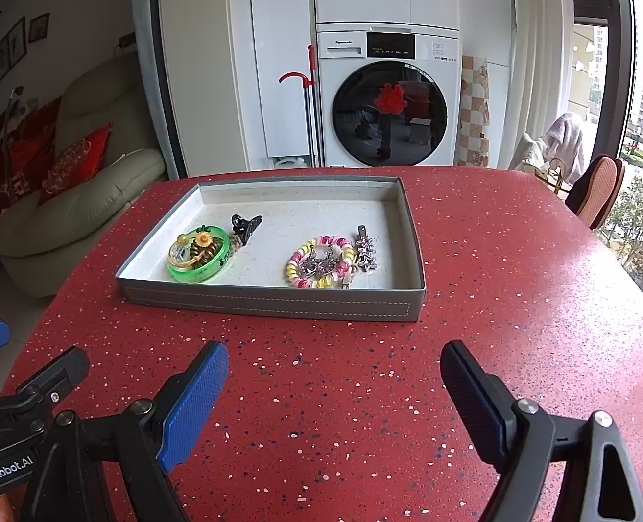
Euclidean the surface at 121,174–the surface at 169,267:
792 millimeters
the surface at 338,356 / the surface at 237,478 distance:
114 millimeters
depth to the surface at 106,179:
794 millimeters
